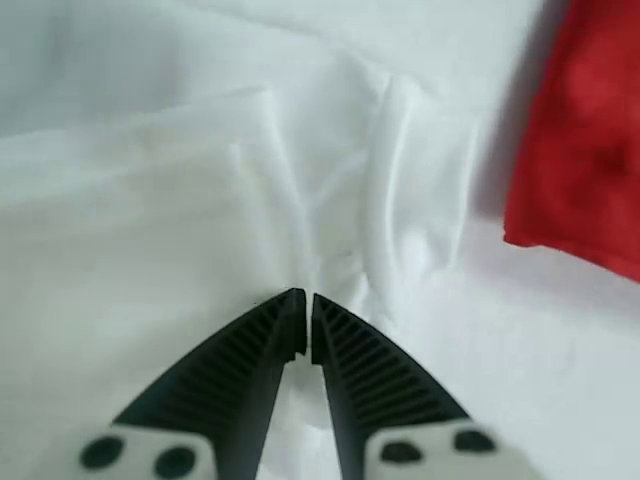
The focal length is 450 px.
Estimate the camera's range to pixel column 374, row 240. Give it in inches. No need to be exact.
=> about 5 inches
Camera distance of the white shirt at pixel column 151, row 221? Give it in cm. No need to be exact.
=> about 13 centimeters
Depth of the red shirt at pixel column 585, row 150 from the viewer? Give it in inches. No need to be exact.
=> about 5 inches
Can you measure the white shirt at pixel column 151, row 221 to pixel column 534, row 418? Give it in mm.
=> about 140 millimeters
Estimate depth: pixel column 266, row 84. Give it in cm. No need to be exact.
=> about 13 centimeters
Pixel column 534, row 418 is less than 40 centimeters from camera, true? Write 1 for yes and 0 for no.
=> 1
